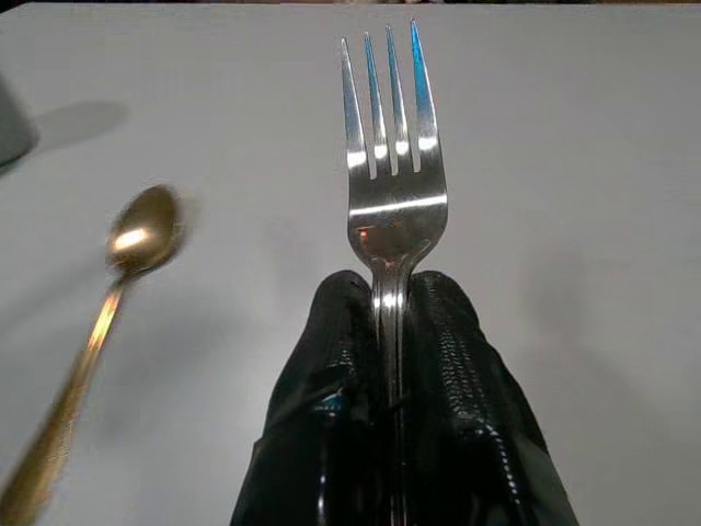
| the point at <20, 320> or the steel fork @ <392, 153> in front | The steel fork @ <392, 153>. |
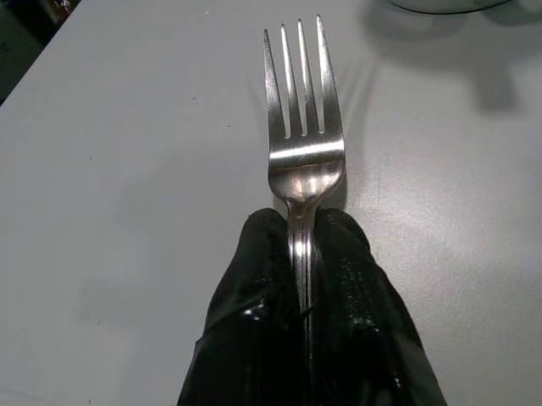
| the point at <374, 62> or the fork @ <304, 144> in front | The fork @ <304, 144>. |
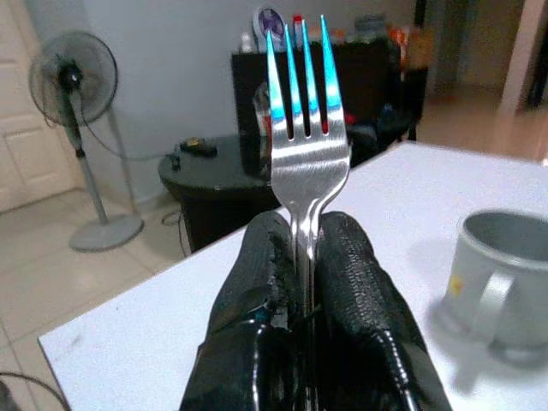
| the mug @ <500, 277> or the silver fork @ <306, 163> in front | The silver fork. |
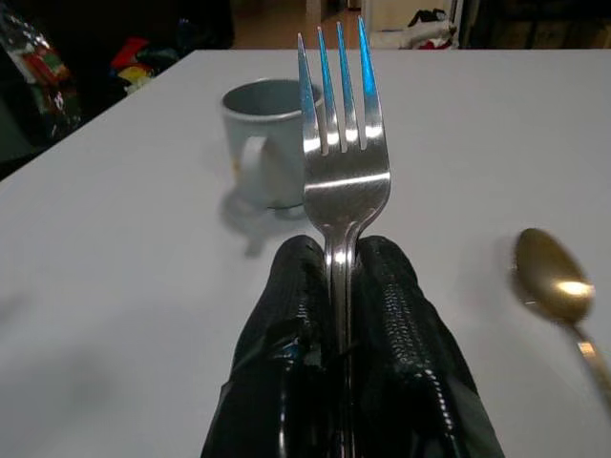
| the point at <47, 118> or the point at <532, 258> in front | The point at <532, 258>. |
